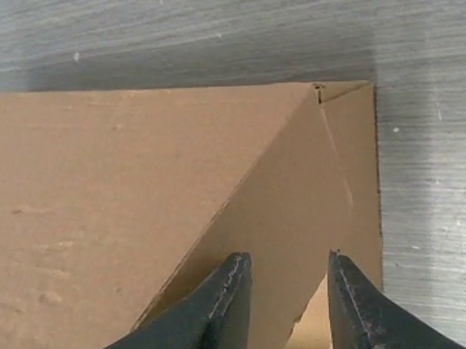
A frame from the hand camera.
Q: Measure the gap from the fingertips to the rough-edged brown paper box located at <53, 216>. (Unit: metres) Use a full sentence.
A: The gap between the jaw tips and the rough-edged brown paper box located at <53, 216> is about 0.082 metres.
